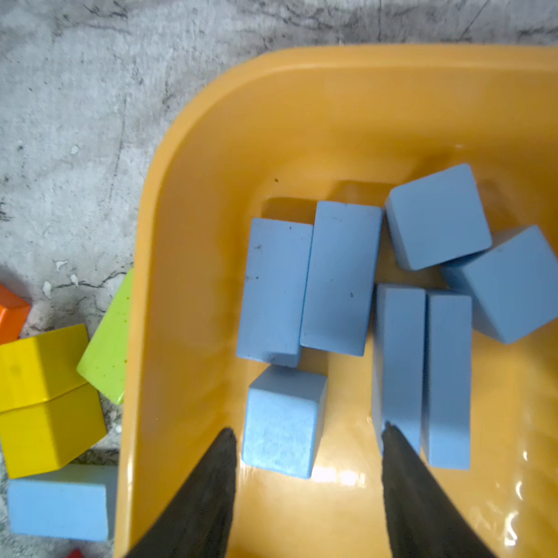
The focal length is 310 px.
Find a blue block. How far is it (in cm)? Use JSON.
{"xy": [347, 225], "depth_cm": 13.3}
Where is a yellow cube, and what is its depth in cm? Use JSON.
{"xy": [47, 433], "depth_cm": 14.7}
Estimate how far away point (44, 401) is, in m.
0.149
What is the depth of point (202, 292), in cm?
12.5
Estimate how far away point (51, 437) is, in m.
0.147
